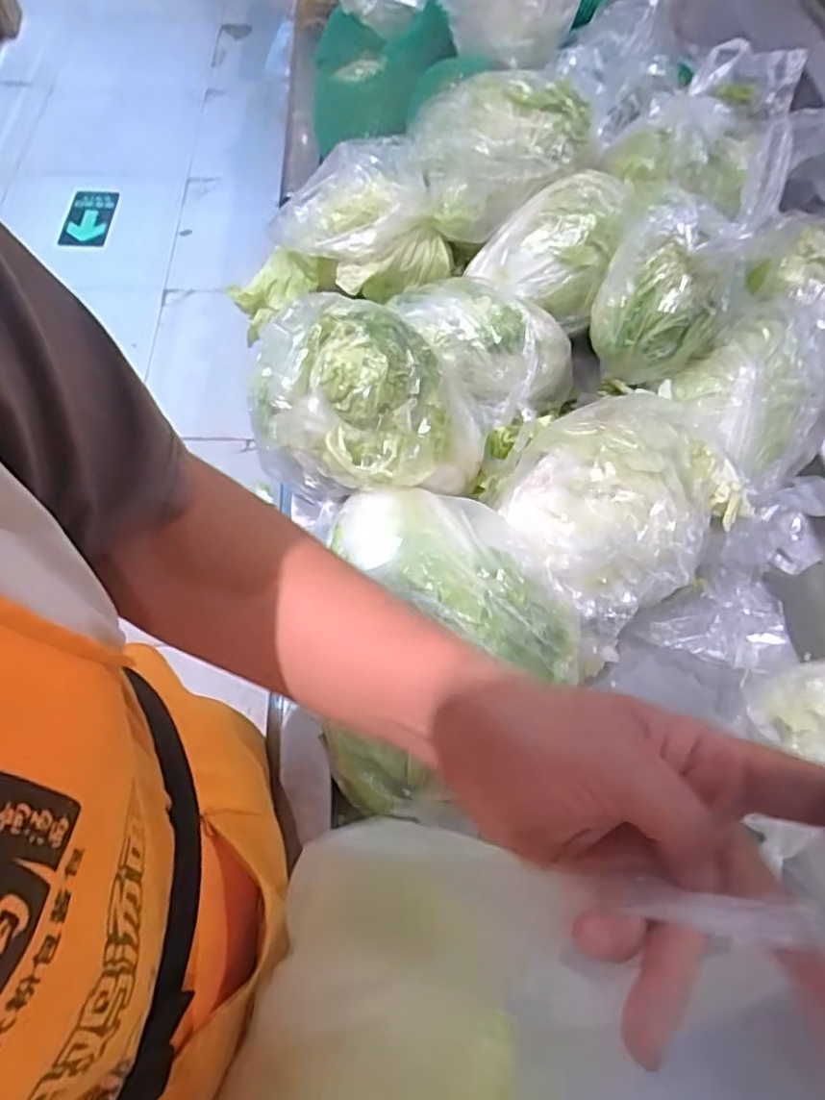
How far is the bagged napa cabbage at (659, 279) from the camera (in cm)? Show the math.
Endpoints: (706, 203), (627, 385)
Physical span ~ 20.6 cm
Span in the image = sqrt((706 - 627)**2 + (385 - 203)**2) = 198 px
Focal length ~ 650 px
Distance = focal length * physical span / span in the image = 650 * 20.6 / 198 = 67.6 cm
